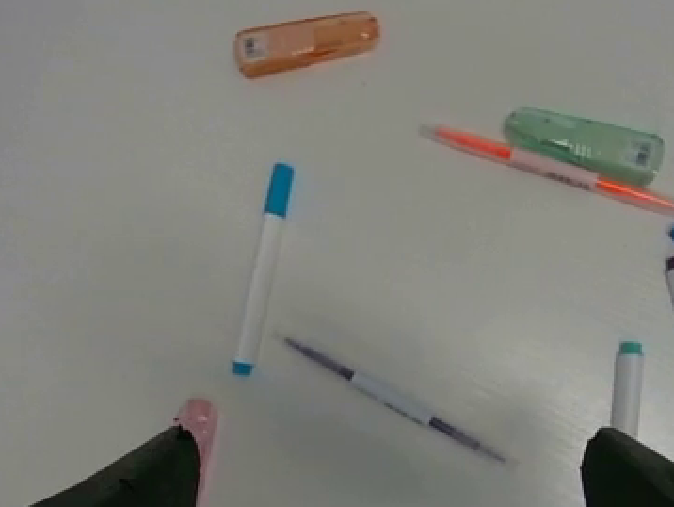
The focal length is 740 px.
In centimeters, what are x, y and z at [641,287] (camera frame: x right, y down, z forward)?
(16.2, 1.8, 38.2)

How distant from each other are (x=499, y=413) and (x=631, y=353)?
7.6cm

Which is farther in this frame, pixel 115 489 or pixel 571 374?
pixel 571 374

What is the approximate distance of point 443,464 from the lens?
384mm

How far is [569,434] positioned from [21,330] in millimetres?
325

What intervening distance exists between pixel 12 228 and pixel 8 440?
128 millimetres

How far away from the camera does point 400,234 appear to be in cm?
41.8

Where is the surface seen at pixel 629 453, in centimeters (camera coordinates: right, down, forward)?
(4.9, 3.3, 11.8)

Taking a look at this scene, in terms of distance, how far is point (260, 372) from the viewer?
0.42 meters

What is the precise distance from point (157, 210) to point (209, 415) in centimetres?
12.6

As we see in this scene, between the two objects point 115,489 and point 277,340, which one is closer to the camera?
point 115,489

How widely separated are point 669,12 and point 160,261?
1.054 feet

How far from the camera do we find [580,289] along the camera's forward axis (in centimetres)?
38.9

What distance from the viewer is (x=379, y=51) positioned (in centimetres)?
44.6

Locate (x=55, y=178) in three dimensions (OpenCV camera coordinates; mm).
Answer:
(-171, -44, 475)

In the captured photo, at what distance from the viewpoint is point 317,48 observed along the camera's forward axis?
44.7cm

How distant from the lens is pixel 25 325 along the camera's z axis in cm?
45.8

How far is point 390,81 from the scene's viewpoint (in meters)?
0.44

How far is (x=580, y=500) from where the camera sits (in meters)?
0.36

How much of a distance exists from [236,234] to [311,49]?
0.12 m

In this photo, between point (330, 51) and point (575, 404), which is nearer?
point (575, 404)

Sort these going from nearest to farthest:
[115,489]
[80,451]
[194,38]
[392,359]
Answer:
[115,489]
[392,359]
[80,451]
[194,38]

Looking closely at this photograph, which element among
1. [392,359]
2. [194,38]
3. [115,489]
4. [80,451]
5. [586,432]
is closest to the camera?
[115,489]
